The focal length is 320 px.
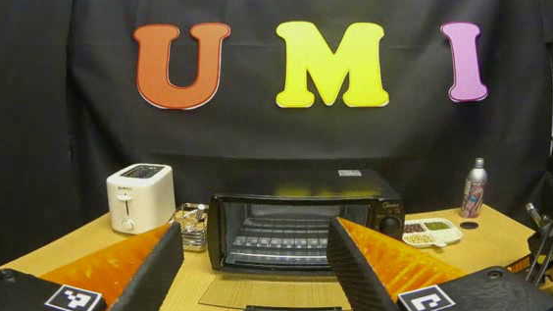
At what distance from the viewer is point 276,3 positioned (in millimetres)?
805

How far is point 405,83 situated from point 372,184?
17.29 inches

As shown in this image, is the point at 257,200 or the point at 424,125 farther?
the point at 424,125

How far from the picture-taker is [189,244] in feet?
1.966

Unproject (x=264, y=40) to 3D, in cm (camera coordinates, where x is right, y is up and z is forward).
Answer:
(-3.2, 35.9, 81.2)

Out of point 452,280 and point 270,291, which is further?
point 270,291

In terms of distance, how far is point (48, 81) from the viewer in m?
0.692

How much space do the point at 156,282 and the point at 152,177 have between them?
1.884 feet

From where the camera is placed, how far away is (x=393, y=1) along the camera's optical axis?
2.594 feet

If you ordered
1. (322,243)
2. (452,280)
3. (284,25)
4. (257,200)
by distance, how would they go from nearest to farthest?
(452,280) < (257,200) < (322,243) < (284,25)

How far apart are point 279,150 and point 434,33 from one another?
1.970 ft

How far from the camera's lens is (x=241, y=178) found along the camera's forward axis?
57.7 centimetres

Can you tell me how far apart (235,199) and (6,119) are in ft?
2.121

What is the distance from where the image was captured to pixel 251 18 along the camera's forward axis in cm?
80.8

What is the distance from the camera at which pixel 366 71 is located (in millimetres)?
809

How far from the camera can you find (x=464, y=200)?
684 mm

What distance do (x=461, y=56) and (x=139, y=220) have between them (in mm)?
974

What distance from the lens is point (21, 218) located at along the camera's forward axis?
2.122 ft

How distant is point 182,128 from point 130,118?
0.534 feet

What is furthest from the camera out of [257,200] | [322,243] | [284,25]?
[284,25]

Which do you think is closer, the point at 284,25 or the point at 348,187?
the point at 348,187

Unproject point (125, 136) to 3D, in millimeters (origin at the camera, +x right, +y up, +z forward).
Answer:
(-434, 45, 835)

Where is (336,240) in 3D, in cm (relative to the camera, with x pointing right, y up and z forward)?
(2.9, -4.7, 14.4)
